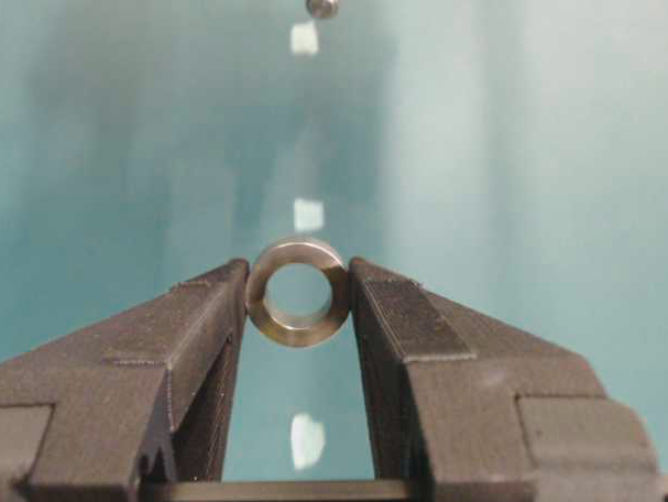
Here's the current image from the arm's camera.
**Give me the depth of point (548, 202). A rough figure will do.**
305 mm.

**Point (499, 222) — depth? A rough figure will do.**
300 mm.

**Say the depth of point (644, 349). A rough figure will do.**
282 mm.

